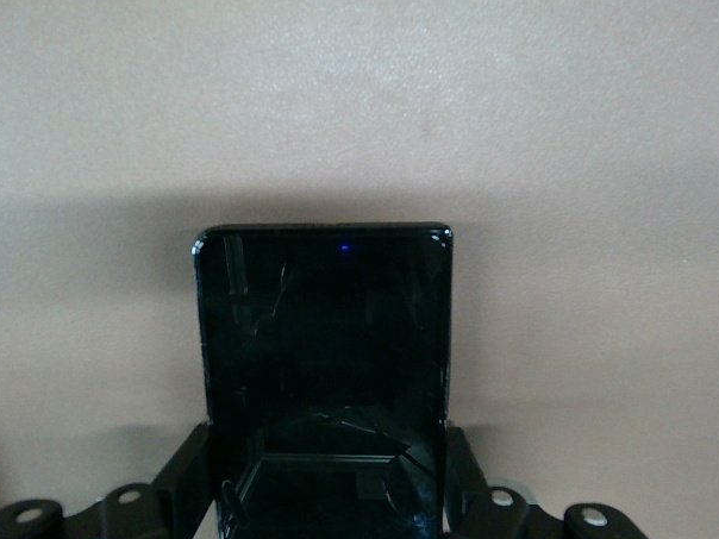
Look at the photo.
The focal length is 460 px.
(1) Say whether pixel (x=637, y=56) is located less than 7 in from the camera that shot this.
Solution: yes
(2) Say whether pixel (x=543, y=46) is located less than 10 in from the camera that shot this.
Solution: yes
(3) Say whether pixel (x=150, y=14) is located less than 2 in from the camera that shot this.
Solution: no
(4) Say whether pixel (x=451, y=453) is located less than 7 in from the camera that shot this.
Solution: yes
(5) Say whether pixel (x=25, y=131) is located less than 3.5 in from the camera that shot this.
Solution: no
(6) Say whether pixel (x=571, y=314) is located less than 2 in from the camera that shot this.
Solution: no
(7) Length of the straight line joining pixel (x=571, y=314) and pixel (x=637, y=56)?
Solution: 3.0 in
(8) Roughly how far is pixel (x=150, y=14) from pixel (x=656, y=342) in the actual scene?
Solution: 6.9 in
